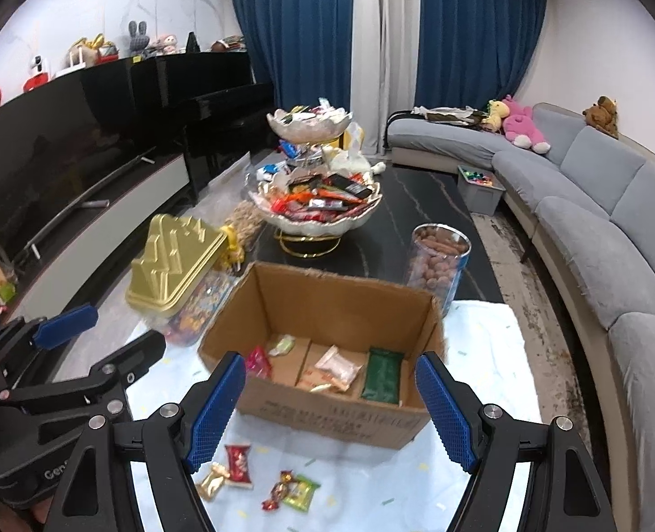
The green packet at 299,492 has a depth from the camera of 23.9cm.
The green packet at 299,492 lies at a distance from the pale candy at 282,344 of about 21.7cm.
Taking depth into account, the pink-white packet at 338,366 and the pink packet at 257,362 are 10.8cm apart.
